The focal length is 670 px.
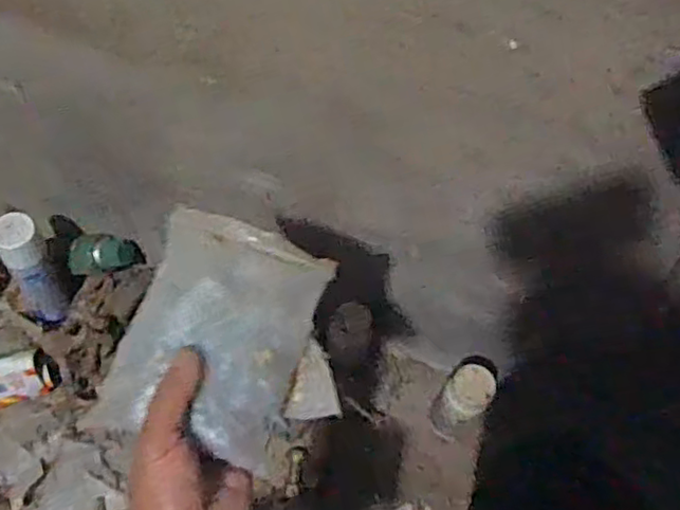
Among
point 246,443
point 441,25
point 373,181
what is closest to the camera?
point 246,443

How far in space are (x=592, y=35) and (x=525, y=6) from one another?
0.051 meters

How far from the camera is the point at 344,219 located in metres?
0.706

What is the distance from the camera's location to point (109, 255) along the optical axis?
88.5 cm

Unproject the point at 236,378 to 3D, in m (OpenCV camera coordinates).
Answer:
(-0.061, 0.072, 0.391)

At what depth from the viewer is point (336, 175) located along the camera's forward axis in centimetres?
65.7

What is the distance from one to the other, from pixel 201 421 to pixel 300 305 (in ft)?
0.322

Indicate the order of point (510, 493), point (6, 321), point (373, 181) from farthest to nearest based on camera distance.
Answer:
point (6, 321), point (510, 493), point (373, 181)

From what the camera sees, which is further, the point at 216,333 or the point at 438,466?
the point at 438,466

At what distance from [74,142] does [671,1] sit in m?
0.673

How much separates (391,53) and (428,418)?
1.788 feet

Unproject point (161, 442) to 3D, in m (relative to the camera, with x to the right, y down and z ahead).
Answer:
(-0.096, 0.100, 0.354)

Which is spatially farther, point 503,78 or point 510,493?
point 510,493

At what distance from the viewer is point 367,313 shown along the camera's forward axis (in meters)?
0.913

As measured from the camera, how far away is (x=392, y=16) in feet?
1.602

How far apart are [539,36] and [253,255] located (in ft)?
0.818

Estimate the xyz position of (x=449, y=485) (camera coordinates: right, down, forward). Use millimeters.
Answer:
(141, 297, 875)

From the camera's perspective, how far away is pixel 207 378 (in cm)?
38.8

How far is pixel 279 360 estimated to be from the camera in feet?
1.340

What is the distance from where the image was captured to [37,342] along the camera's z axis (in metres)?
0.864

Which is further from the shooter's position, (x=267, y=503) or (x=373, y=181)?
(x=267, y=503)

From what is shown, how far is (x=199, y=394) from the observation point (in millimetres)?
382

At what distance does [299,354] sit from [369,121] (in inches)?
10.02
